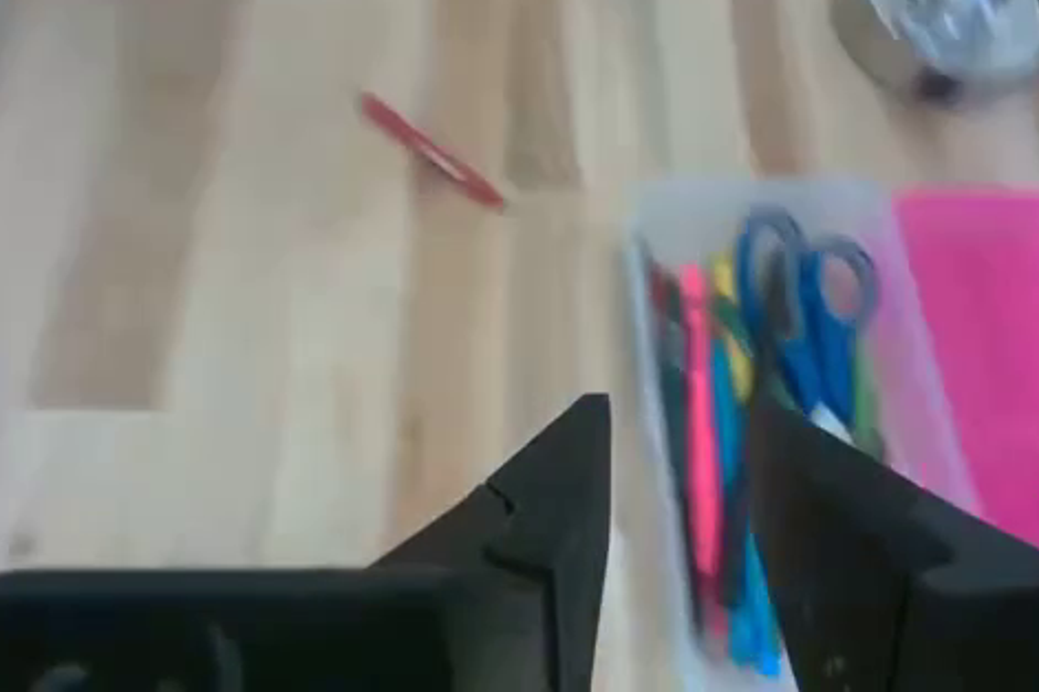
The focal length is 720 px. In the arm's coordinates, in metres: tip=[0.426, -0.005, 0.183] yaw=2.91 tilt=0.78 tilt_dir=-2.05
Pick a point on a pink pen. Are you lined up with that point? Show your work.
Pink pen: pixel (704, 463)
Going straight down, the gripper lands at: (519, 530)
Offset right in the picture ~ 0.071 m
Offset up in the picture ~ 0.026 m
Picture right, in the arm's axes = (cos(yaw), sin(yaw)) = (cos(2.91), sin(2.91)) = (-0.973, 0.230)
Picture up, in the arm's axes = (-sin(yaw), cos(yaw)) = (-0.230, -0.973)
Move = offset right * picture right + offset up * picture up = 0.071 * (-0.973, 0.230) + 0.026 * (-0.230, -0.973) = (-0.075, -0.009) m
New position = tip + move = (0.426, -0.005) + (-0.075, -0.009) = (0.351, -0.014) m
Length of the move = sqrt((-0.075)**2 + (-0.009)**2) = 0.076 m
Lined up (within 0.02 m)? 0.076 >= 0.02, so no
